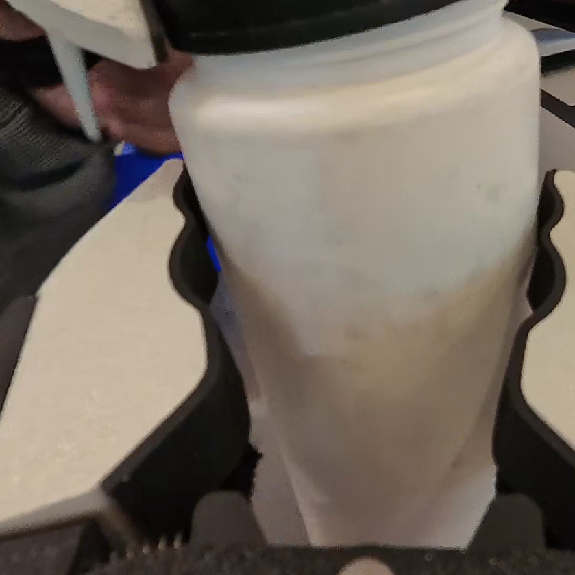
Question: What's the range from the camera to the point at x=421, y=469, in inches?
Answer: 4.8 in

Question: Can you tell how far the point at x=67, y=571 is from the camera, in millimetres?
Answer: 63 mm

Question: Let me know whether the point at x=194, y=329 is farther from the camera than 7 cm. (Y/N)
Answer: Y

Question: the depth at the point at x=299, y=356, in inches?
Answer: 4.4 in

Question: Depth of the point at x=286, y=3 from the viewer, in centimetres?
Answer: 7.0 cm

